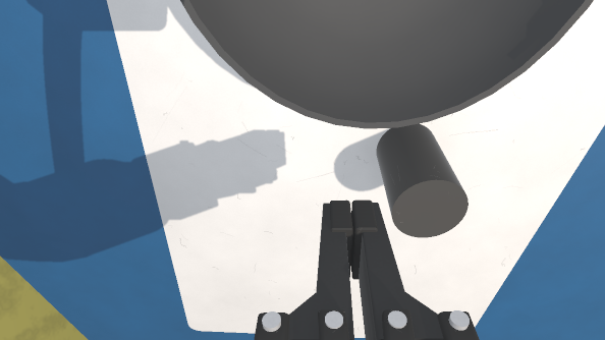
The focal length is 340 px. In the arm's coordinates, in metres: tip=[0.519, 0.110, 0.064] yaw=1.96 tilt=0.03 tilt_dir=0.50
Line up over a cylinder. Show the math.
Cylinder: at (420, 182)
Going straight down, the gripper lands at: (339, 119)
Gap right in the picture ≈ 0.035 m
Gap up in the picture ≈ -0.004 m
Picture right, in the arm's axes = (cos(yaw), sin(yaw)) = (cos(1.96), sin(1.96)) = (-0.379, 0.925)
Picture up, in the arm's axes = (-sin(yaw), cos(yaw)) = (-0.925, -0.379)
Move = gap right × picture right + gap up × picture up = 0.035 × (-0.379, 0.925) + (-0.004) × (-0.925, -0.379) = (-0.010, 0.034) m
New position = tip + move = (0.519, 0.110) + (-0.010, 0.034) = (0.509, 0.144) m
Distance to move = √((-0.010)² + 0.034²) = 0.035 m
Lined up before the move (within 0.02 m)? 0.035 ≥ 0.02, so no
